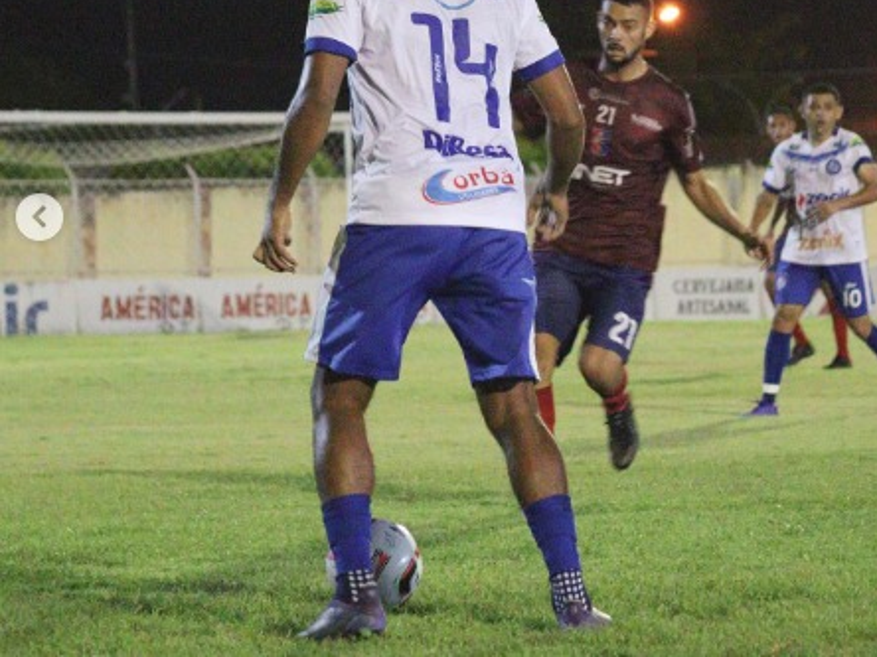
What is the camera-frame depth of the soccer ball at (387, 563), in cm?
1150.3
